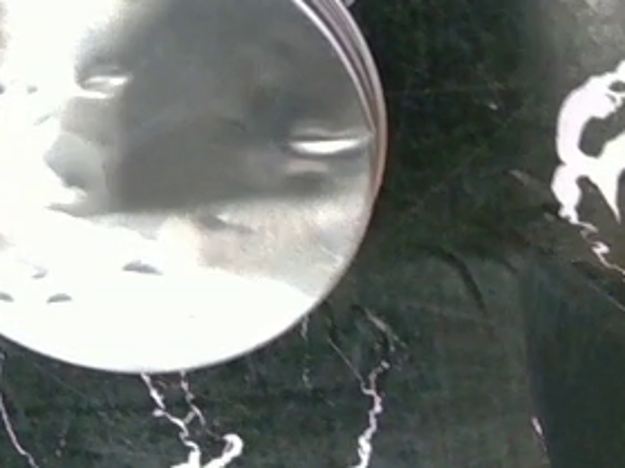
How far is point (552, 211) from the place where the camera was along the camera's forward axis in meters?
0.172

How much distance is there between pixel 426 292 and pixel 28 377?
0.080 m

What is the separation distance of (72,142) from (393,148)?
5.4 centimetres

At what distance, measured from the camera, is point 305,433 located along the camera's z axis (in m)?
0.199

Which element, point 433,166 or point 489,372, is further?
point 489,372

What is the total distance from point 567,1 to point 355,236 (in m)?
0.051

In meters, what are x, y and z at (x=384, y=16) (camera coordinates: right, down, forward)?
(0.011, -0.035, 0.154)

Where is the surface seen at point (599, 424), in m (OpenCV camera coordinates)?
(0.034, 0.022, 0.119)

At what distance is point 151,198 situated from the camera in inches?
6.29

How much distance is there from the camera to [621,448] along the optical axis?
4.42 inches

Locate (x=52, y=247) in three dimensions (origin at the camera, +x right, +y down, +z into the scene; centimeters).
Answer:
(-4.5, 0.2, 16.5)

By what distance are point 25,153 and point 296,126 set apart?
0.147 ft

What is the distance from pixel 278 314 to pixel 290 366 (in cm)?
2.3

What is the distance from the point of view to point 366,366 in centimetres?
19.0

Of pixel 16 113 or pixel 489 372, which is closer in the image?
pixel 16 113

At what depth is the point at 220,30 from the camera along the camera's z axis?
145 millimetres

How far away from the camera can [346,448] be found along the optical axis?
20.2 centimetres

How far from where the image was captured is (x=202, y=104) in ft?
0.495

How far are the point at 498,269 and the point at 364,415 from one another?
4.2cm

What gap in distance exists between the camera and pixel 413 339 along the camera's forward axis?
0.187 meters
